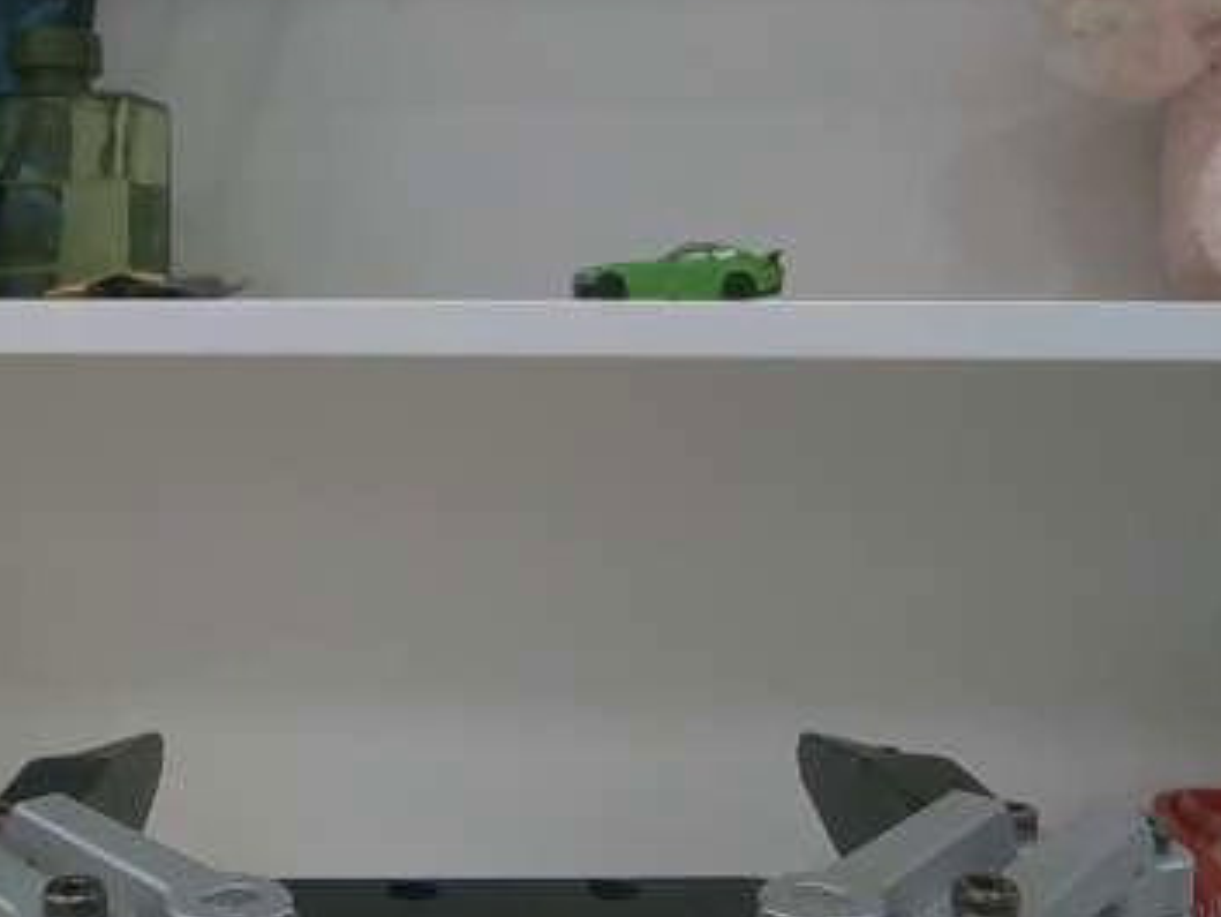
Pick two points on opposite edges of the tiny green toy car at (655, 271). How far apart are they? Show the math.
Actual span ≈ 8.0 cm
Endpoints: (579, 271), (786, 271)
Span in the image = 786 - 579 = 207 px
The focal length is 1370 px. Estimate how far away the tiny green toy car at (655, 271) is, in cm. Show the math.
Distance = focal length · actual span / span in the image = 1370 · 8.0 / 207 = 52.9 cm
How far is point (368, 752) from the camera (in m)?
0.712
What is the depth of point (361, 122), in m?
0.682
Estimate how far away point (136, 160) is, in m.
0.575
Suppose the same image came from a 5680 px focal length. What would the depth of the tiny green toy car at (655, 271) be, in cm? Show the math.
Distance = focal length · actual span / span in the image = 5680 · 8.0 / 207 = 219.5 cm
